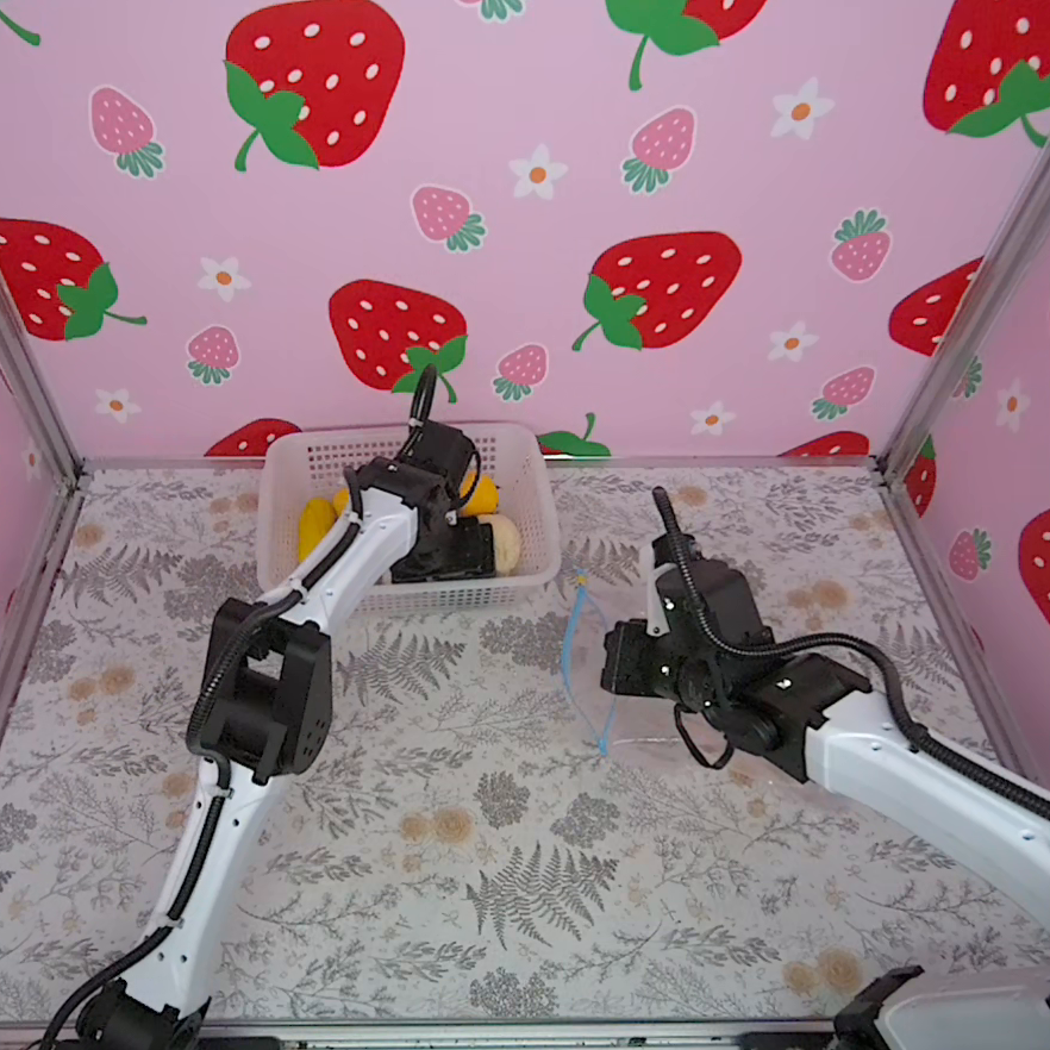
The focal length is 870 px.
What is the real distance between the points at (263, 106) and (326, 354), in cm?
31.4
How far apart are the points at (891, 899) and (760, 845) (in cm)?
12.9
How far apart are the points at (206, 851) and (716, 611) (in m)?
0.425
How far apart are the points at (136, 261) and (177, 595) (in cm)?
40.9
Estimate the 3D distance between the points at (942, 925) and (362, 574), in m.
0.662
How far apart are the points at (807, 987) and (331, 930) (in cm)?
45.0
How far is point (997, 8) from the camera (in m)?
0.829
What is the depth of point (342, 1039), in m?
0.792
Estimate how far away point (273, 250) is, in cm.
103.5
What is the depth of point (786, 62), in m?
0.874
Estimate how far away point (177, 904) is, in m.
0.659
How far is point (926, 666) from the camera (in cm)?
103.5
